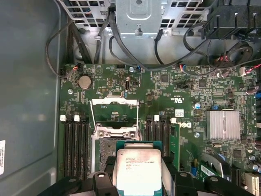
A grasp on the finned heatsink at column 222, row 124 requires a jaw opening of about 47 millimeters.
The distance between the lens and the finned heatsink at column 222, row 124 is 233 millimeters.
